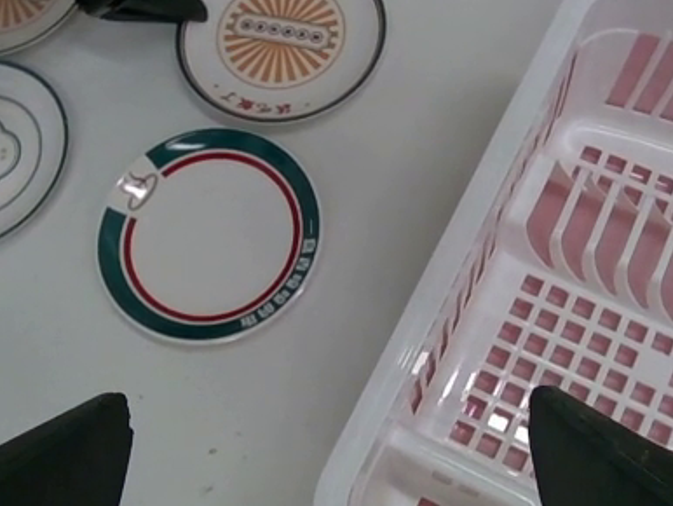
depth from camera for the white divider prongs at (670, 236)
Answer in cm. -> 46.1 centimeters
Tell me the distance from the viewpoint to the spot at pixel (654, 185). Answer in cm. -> 52.2 centimeters
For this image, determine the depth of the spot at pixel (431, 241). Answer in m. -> 0.536 meters
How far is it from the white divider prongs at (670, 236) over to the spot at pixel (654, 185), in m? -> 0.074 meters
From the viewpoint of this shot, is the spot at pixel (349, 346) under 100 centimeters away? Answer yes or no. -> Yes
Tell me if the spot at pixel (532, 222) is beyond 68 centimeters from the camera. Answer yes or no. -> No
